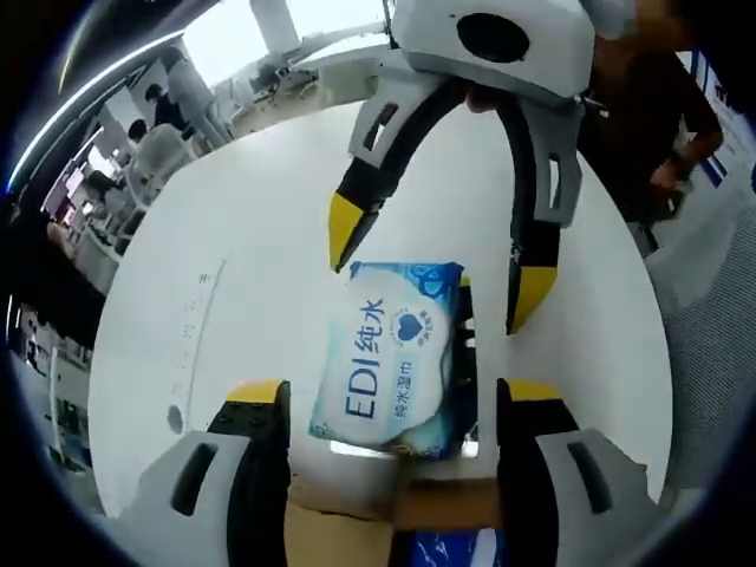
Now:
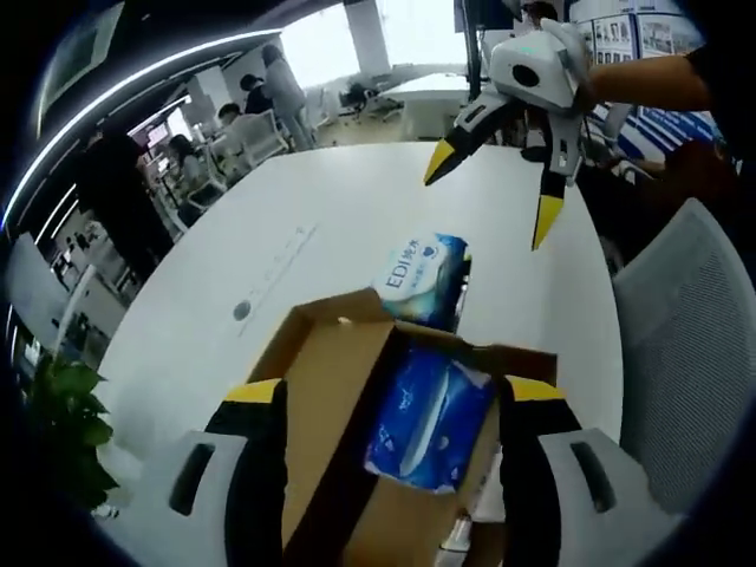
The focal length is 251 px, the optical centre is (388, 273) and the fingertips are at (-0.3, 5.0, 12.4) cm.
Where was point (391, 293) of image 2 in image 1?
[361, 430]
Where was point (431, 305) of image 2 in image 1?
[439, 433]
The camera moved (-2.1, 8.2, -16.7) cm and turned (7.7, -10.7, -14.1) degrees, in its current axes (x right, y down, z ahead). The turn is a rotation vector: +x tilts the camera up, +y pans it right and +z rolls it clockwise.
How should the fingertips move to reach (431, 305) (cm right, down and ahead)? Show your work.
Match in image 1: (439, 433)
Lens distortion: too large to triangulate
Depth by eye ≈ 27.1 cm
Right of the camera = (x - centre x) × depth / focal length = (431 - 388) × 27.1 / 251 = 4.6 cm
Down from the camera = (y - centre y) × depth / focal length = (305 - 273) × 27.1 / 251 = 3.5 cm
Offset = (right, down, depth) - fingertips = (4.6, 3.5, 27.1) - (-0.3, 5.0, 12.4) = (4.9, -1.5, 14.7) cm
Between the fingers? no
